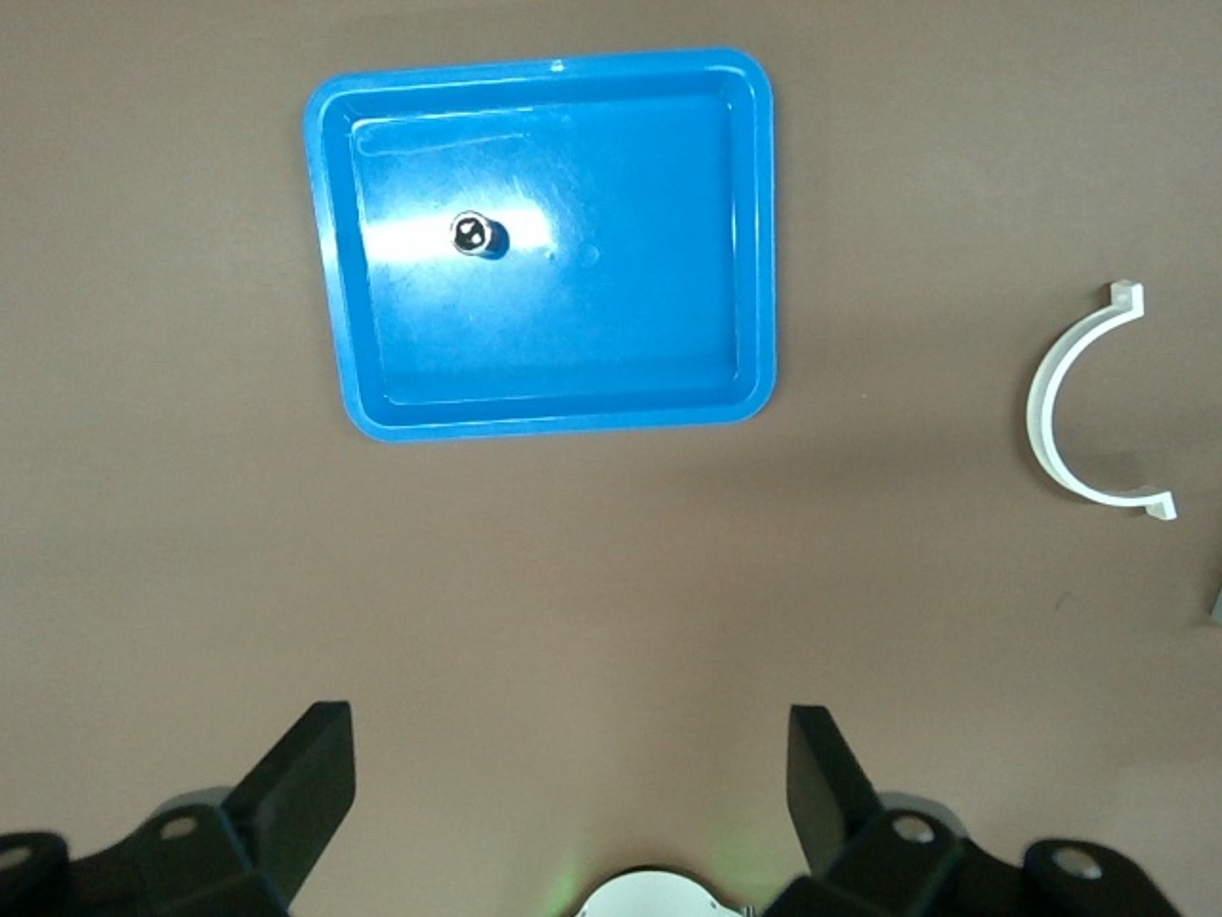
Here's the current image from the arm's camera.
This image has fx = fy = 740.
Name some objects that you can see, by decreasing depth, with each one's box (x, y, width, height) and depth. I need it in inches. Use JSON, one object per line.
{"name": "blue plastic tray", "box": [304, 50, 471, 391], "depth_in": 22.3}
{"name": "white curved plastic part", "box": [1027, 281, 149, 241], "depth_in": 21.9}
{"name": "small metal nut", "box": [451, 210, 45, 46], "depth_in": 20.5}

